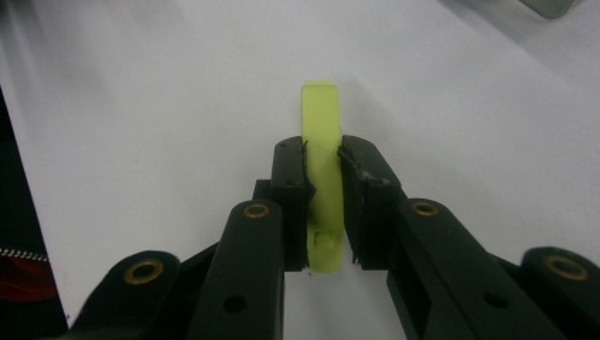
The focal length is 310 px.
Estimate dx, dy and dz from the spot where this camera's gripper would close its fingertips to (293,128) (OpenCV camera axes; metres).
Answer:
(-0.011, -0.025, 0.024)

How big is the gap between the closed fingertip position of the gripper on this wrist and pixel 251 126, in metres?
0.051

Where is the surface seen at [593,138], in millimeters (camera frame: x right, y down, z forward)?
(99, -11, 103)

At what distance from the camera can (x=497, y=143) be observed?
11.1 cm

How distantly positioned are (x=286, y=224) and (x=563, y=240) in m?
0.091

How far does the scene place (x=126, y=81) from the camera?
176 millimetres

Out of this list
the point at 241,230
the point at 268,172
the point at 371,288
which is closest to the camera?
the point at 241,230

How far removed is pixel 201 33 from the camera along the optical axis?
16.8 centimetres

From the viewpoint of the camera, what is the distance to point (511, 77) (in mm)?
115

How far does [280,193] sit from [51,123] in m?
0.188

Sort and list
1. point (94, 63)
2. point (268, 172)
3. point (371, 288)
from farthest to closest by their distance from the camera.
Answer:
point (94, 63) → point (268, 172) → point (371, 288)

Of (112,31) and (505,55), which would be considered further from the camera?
(112,31)

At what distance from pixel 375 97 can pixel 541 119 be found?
0.194 feet

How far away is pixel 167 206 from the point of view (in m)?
0.146

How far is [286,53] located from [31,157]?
167mm

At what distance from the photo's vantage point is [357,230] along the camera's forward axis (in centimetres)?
7.7

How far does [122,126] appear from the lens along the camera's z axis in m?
0.168

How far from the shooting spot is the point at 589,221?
9.7cm

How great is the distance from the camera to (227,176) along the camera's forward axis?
0.140 metres

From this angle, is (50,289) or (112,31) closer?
(50,289)

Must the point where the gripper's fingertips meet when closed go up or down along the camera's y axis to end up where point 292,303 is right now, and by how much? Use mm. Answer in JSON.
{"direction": "down", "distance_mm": 45}

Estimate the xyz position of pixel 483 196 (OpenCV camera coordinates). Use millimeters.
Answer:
(65, 9, 108)

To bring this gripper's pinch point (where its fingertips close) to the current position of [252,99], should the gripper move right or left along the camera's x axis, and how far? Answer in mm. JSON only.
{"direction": "left", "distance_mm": 31}

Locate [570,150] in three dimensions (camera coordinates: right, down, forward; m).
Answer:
(0.092, -0.006, 0.104)

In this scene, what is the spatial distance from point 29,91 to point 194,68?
128 millimetres
